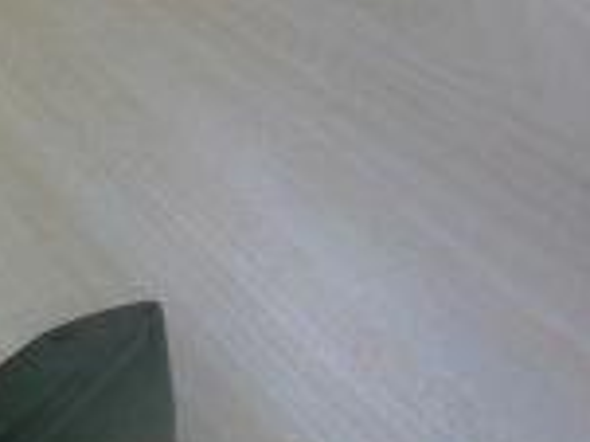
Which has the lower depth value, point (568, 201) or point (193, 91)?
=> point (568, 201)
Along the viewing direction, how far away is the desk @ (545, 103)? (Unit: millimeters) Digits only.
=> 194
Between point (369, 385) and point (150, 91), which is at greater depth?
=> point (150, 91)
Which is closer to the camera if you compare point (408, 283) and point (5, 428)?
=> point (5, 428)
Depth of point (416, 177) from the viewer? (Unit: millimeters) Digits only.
=> 188
Point (369, 385) from the desk @ (545, 103), distance? (Unit: millimeters) Digits only.
=> 81
Between point (416, 177) and point (150, 91), what's the distance? (Unit: millimeters) Digits only.
=> 71
